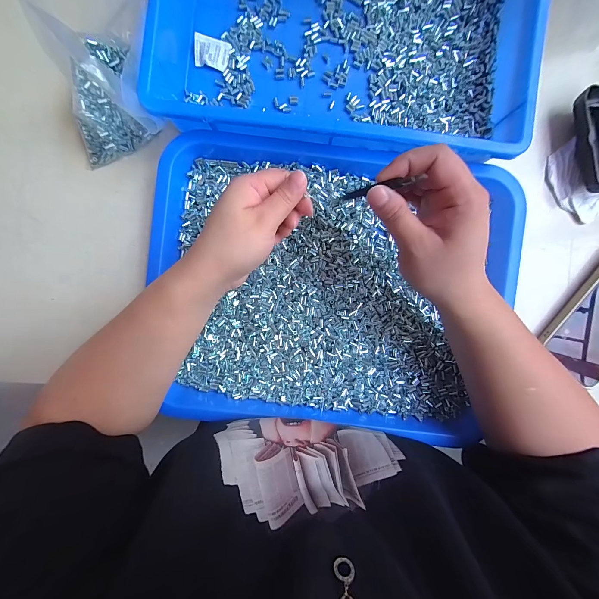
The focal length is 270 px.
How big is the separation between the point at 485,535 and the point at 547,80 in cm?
45.6

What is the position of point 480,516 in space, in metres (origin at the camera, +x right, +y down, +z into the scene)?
(0.131, 0.156, 0.194)

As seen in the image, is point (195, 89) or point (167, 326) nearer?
point (167, 326)

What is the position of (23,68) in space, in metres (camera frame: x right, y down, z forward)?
(-0.314, -0.263, 0.306)

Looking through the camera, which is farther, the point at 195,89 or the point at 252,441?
the point at 195,89

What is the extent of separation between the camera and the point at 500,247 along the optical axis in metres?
0.289

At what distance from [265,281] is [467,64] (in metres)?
0.326

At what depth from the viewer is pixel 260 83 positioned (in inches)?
11.93

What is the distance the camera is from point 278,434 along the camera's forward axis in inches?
9.72

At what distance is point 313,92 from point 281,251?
184 millimetres

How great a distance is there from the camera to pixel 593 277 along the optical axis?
30.7 cm

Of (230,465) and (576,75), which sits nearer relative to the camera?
(230,465)

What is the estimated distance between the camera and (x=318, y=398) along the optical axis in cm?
30.2

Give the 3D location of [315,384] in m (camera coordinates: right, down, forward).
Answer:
(0.018, 0.095, 0.302)

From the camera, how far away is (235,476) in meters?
0.209

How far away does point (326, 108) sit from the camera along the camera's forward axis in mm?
304

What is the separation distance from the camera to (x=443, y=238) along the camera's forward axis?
177 millimetres

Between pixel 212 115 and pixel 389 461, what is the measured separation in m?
0.373

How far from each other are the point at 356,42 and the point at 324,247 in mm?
232

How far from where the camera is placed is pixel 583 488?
19.8 centimetres

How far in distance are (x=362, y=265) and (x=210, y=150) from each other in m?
0.212
